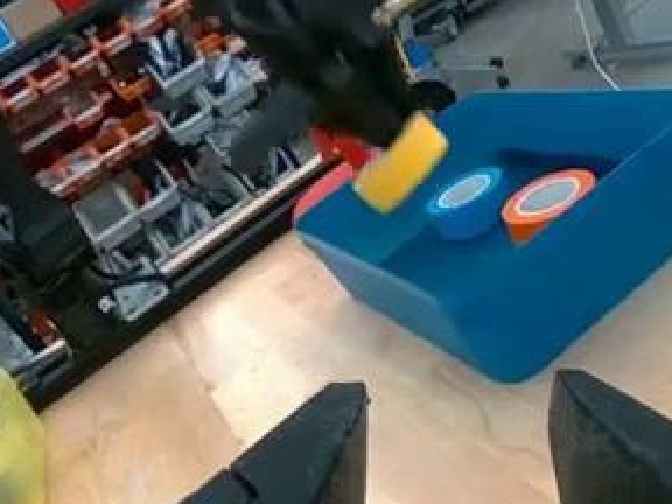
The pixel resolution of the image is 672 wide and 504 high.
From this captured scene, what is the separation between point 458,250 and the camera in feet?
1.780

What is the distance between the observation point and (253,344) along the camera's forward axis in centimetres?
60.3

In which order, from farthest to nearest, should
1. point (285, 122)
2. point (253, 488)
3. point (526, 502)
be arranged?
point (285, 122)
point (526, 502)
point (253, 488)

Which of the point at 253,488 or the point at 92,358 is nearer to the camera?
the point at 253,488

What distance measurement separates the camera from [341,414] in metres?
0.087

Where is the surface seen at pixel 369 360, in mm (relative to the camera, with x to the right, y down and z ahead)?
(22, 70, 481)

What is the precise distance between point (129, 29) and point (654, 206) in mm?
2390

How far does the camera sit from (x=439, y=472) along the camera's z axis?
353mm

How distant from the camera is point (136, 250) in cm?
267.8

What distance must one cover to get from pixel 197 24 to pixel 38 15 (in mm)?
498

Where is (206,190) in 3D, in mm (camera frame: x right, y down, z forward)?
(-465, -222, 2770)

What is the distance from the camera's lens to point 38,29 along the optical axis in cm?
247.5

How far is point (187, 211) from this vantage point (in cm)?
272.9

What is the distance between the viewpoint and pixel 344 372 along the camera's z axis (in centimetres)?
48.7

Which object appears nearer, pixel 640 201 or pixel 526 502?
pixel 526 502

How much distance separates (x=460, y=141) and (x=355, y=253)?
0.126 m

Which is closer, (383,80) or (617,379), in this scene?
(617,379)

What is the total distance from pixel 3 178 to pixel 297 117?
0.361 meters

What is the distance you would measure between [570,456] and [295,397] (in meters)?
0.411

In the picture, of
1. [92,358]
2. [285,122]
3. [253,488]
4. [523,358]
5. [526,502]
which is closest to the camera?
[253,488]

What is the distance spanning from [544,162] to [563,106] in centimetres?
6.7

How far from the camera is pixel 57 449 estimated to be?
2.092 ft

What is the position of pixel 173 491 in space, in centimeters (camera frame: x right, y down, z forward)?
(-10.2, 15.1, 47.5)
